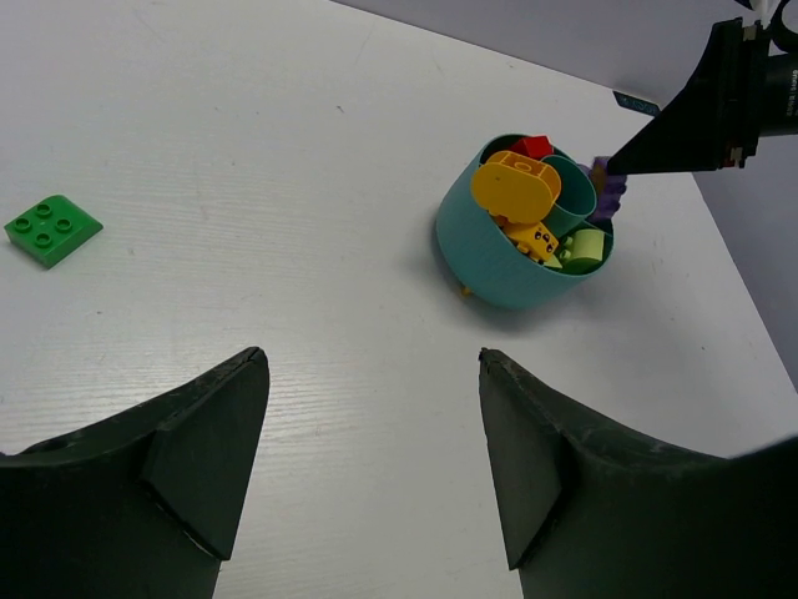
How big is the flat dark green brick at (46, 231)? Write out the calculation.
Real size ~ 4.4 cm
Edges: (23, 250), (79, 207)
Apparent size = sqrt((79 - 23)**2 + (250 - 207)**2) = 71 px
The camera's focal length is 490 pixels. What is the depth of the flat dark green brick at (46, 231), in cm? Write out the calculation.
Depth = focal length * real size / apparent size = 490 * 4.4 / 71 = 30.4 cm
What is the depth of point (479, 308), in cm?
47.2
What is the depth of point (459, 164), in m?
0.547
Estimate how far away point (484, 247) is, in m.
0.406
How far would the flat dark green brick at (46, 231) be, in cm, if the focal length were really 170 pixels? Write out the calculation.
Depth = focal length * real size / apparent size = 170 * 4.4 / 71 = 10.5 cm
